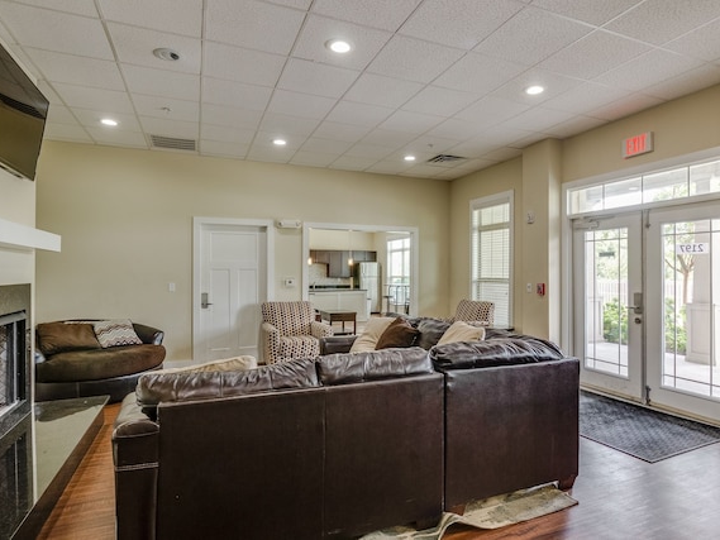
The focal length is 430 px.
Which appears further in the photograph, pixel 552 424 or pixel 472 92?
pixel 472 92

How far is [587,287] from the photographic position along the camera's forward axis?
4923mm

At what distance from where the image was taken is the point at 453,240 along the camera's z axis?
7287mm

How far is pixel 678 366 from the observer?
4.02 m

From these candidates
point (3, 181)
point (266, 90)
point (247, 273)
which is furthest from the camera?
point (247, 273)

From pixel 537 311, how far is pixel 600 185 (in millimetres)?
1618

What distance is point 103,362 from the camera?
4.21 meters

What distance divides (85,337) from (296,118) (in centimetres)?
331

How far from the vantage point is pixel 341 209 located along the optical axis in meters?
6.57

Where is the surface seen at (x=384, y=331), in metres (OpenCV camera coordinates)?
(0.23, 0.60, 4.14)

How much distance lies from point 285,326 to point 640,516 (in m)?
4.40

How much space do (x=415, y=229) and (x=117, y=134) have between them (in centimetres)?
443

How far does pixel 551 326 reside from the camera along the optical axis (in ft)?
16.7

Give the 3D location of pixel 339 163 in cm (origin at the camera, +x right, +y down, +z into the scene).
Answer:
(-30, -156, 623)

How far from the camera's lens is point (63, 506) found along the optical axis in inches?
95.6

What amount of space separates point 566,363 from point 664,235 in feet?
7.95

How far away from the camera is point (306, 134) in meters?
4.93

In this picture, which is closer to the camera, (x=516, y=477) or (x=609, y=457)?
(x=516, y=477)

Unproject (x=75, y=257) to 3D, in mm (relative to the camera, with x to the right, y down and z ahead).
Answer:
(-3526, -157, 5228)

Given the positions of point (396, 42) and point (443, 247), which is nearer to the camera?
point (396, 42)

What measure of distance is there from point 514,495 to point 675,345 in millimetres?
2613

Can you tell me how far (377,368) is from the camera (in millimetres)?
2204

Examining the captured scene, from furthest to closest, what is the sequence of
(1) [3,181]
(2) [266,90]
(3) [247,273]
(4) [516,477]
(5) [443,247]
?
(5) [443,247]
(3) [247,273]
(2) [266,90]
(1) [3,181]
(4) [516,477]
